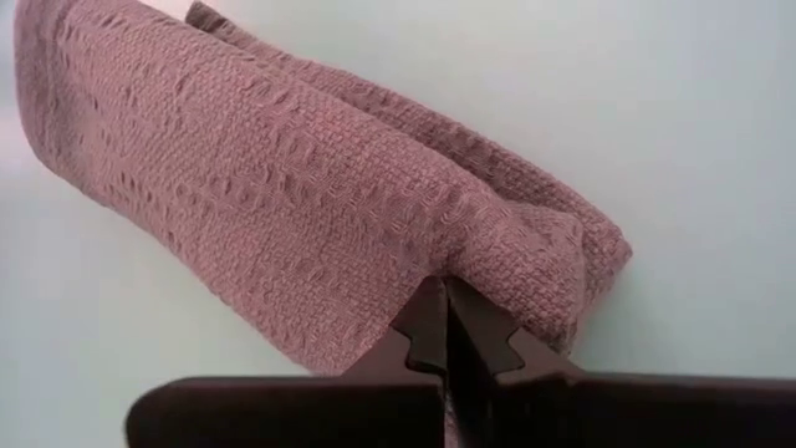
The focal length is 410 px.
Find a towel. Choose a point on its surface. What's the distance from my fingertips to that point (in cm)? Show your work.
Where the fingertips would meet: pixel (438, 294), depth ≈ 10.9 cm
Towel: pixel (321, 194), depth ≈ 11.6 cm
Forward = object depth - fingertip depth = 11.6 - 10.9 = 0.7 cm
Right of the fingertips ≈ -3.3 cm
Down from the fingertips ≈ -2.7 cm
Distance = √(forward² + right² + down²) = √(0.7² + (-3.3)² + (-2.7)²) = 4.3 cm
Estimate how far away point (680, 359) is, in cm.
11.7
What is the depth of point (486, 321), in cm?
7.7
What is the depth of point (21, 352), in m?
0.219
